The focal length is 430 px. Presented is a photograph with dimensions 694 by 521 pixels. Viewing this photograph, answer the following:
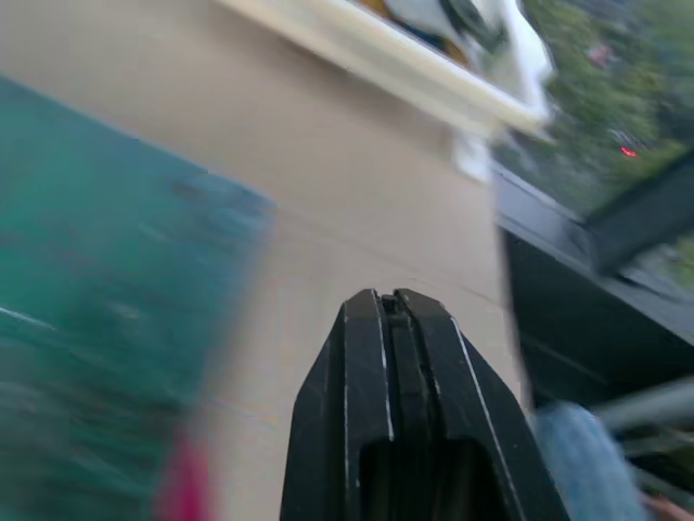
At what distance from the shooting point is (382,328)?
0.242 feet

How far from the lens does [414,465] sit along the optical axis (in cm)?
6.0

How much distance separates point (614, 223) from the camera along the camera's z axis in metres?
0.913

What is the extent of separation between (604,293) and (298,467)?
983mm

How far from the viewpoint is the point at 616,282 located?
89.0 centimetres

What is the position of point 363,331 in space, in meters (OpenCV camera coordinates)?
(0.004, 0.012, 0.071)

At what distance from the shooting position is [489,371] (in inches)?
2.68

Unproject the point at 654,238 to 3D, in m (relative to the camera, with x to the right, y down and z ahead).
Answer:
(0.629, -0.042, 0.843)

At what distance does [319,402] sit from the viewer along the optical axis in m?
0.064

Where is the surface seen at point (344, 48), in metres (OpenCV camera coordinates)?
(0.002, -0.140, 0.281)

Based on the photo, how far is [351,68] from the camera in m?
0.293

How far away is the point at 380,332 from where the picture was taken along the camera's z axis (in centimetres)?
7.1

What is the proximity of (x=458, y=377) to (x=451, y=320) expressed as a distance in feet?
0.043

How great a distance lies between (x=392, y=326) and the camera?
0.076 metres
